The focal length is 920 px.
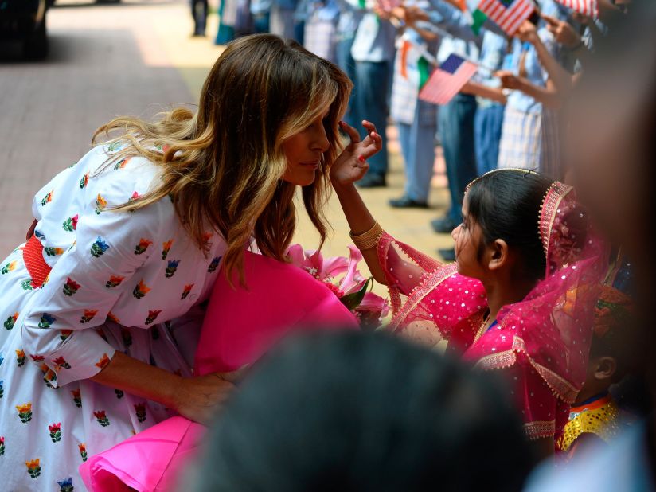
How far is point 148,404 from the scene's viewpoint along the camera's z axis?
2.13 metres

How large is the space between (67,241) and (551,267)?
40.6 inches

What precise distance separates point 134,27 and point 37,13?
4.71m

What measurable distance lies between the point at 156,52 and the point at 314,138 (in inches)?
437

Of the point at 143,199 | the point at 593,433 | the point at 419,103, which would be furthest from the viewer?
the point at 419,103

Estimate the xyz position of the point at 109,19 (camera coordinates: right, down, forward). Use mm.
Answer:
(-3781, -3920, 15949)

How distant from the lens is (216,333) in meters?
2.06

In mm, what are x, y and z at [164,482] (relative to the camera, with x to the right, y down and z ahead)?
(-331, 478, 1862)

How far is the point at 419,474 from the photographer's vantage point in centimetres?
59

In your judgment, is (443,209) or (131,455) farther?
(443,209)

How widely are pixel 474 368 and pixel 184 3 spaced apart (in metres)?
18.9

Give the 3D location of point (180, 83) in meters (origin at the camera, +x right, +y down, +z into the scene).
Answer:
(-1.60, -1.76, 9.96)

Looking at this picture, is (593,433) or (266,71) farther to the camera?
(593,433)

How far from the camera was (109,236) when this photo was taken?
1.88 m

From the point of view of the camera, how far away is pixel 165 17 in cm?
1643

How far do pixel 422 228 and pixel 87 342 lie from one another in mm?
3928

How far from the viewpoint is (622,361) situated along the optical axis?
159 centimetres

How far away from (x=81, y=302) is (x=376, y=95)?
510 cm

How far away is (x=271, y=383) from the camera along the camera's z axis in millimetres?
622

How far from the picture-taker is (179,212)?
6.28ft

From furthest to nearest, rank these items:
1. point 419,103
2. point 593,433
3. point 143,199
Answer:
point 419,103 > point 593,433 > point 143,199

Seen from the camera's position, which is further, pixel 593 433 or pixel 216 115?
pixel 593 433

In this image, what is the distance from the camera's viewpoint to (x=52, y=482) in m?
2.05
